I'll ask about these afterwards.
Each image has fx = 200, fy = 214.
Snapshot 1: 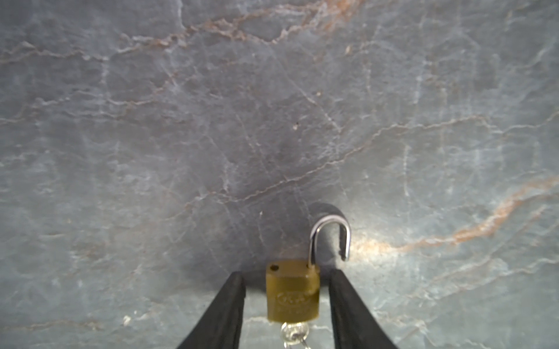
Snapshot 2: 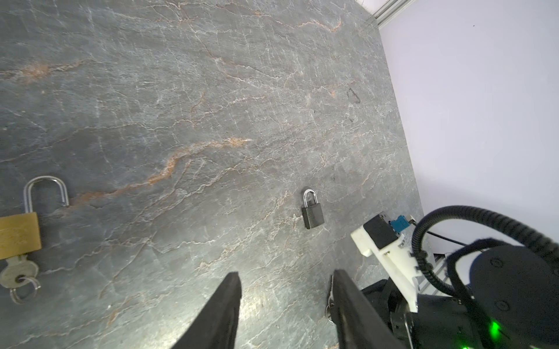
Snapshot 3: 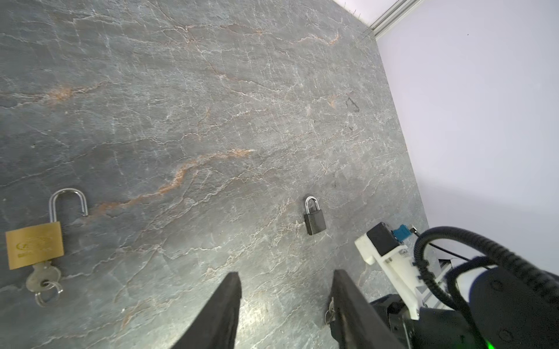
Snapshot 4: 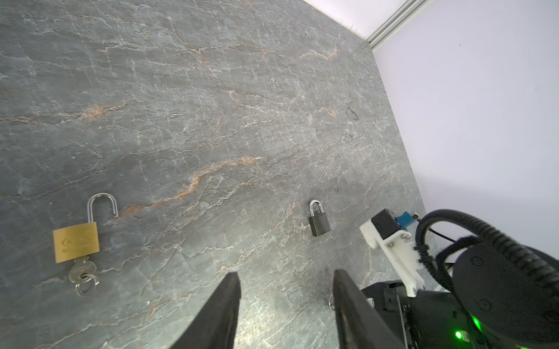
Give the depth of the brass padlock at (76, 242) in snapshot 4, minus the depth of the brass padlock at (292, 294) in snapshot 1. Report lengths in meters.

0.069

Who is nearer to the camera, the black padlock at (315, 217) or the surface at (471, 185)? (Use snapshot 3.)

black padlock at (315, 217)

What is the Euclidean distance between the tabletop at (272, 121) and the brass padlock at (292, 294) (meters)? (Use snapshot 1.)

0.073

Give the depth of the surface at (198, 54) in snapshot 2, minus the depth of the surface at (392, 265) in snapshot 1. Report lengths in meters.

0.138

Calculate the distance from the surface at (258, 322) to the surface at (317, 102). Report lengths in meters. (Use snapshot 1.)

0.109

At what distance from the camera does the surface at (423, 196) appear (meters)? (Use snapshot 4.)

0.582

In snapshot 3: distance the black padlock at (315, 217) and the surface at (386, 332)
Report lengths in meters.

0.229

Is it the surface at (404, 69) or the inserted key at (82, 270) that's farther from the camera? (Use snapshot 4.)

surface at (404, 69)

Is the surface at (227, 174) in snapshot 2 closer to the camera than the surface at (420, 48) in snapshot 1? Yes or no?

no

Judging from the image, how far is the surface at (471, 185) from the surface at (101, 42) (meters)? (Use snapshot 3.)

0.744

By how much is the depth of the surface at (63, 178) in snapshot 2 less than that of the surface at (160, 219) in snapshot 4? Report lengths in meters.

0.051

